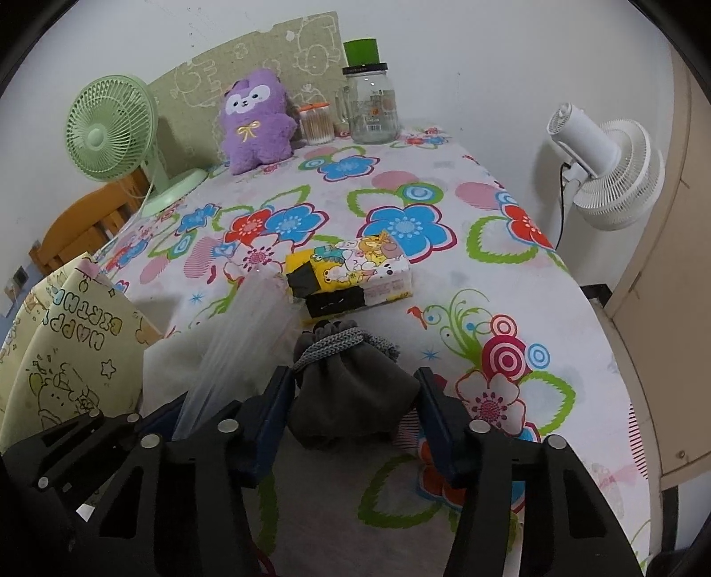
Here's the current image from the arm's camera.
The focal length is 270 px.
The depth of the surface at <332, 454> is 11.6 cm.
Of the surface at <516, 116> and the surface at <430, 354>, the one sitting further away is the surface at <516, 116>.
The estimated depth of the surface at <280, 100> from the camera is 37.4 cm.
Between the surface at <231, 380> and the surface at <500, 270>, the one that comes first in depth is the surface at <231, 380>.
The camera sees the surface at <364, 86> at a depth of 32.0 cm.
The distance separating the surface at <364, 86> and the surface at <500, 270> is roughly 35.2 cm.
